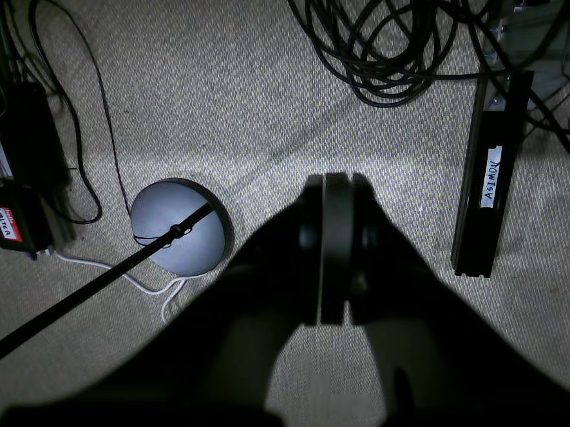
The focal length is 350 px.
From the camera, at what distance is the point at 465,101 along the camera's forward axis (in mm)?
331

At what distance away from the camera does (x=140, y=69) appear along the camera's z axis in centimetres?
42.3

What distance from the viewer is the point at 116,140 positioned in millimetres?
474

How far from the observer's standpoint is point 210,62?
1.290ft

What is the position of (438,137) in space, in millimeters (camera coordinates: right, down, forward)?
(162, -81, 350)

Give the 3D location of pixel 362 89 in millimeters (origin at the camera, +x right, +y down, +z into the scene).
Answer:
(81, -129, 356)

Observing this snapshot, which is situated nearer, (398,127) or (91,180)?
(398,127)

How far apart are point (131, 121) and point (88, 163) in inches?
3.73

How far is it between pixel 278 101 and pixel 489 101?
217mm

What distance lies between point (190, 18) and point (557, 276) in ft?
1.596

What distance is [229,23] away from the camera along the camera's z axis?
37.0 cm

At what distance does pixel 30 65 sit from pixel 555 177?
0.602 m

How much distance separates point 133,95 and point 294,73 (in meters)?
0.197

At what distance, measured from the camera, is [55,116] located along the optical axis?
0.481 metres

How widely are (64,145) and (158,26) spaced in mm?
210

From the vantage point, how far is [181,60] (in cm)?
40.3

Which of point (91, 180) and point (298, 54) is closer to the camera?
point (298, 54)

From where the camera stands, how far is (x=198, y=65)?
0.400 metres

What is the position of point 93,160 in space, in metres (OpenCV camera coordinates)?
(-0.244, -0.069, 0.496)

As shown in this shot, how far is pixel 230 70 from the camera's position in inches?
15.38
